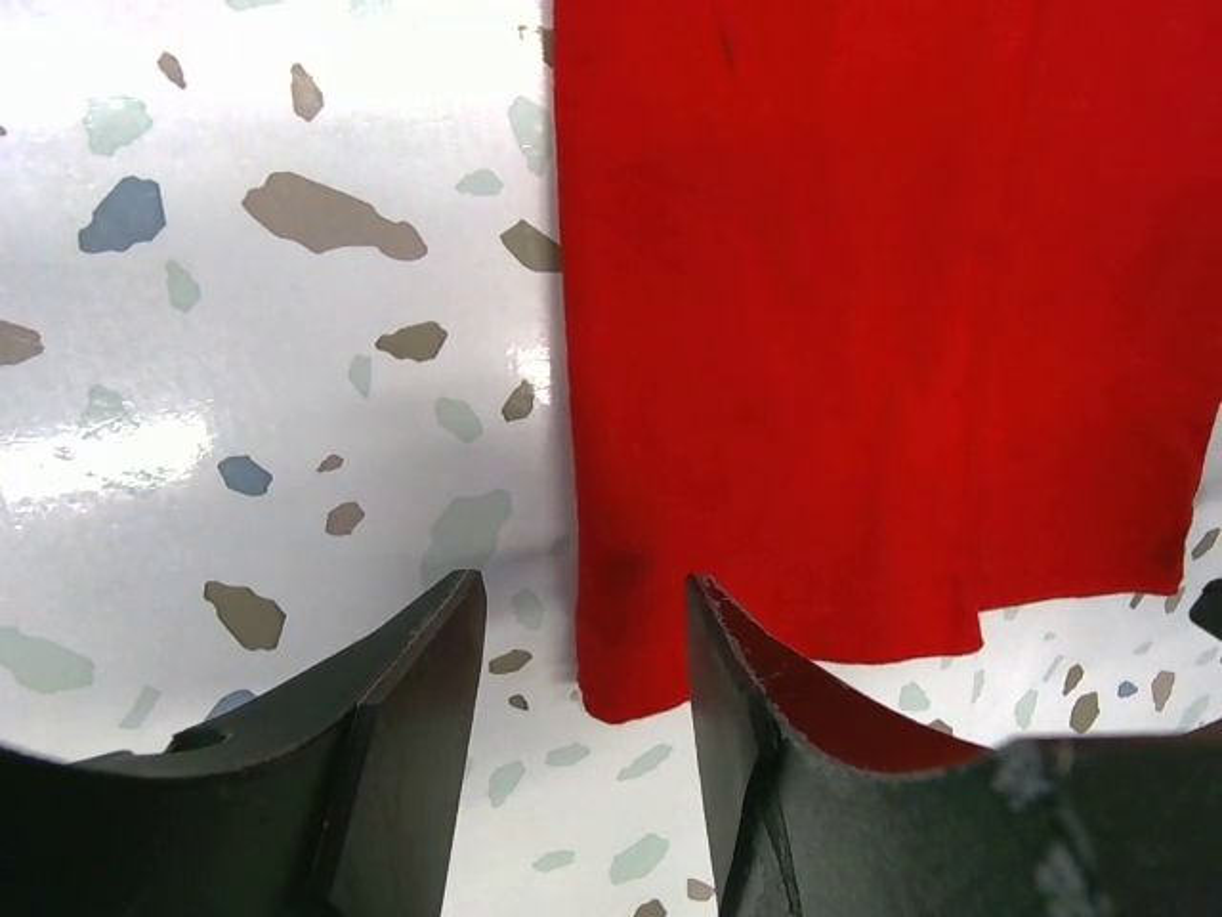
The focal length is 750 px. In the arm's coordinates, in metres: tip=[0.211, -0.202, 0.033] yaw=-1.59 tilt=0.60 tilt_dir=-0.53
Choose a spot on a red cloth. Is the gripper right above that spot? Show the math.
Red cloth: pixel (892, 247)
Going straight down, the gripper lands at: (550, 535)
Error right in the picture ≈ 0.082 m
Error up in the picture ≈ 0.064 m
Picture right, in the arm's axes = (cos(yaw), sin(yaw)) = (cos(-1.59), sin(-1.59)) = (-0.019, -1.000)
Picture up, in the arm's axes = (-sin(yaw), cos(yaw)) = (1.000, -0.019)
Move = error right · picture right + error up · picture up = 0.082 · (-0.019, -1.000) + 0.064 · (1.000, -0.019) = (0.062, -0.083) m
New position = tip + move = (0.211, -0.202) + (0.062, -0.083) = (0.273, -0.285) m
Length of the move = √(0.062² + (-0.083)²) = 0.104 m
Lined up (within 0.02 m)? 0.104 ≥ 0.02, so no
